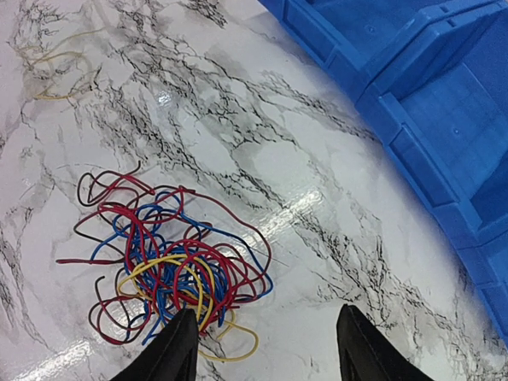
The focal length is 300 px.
To center the marble on the tool axis, the gripper moves 6.1 centimetres left and 4.4 centimetres up.
Counting only the direction the gripper points, the blue plastic three-compartment bin located at column 395, row 64 is ahead of the jaw tips by 14.4 centimetres.
In the gripper frame, the vertical correction needed to align with the blue plastic three-compartment bin located at column 395, row 64 is 7.6 centimetres up.
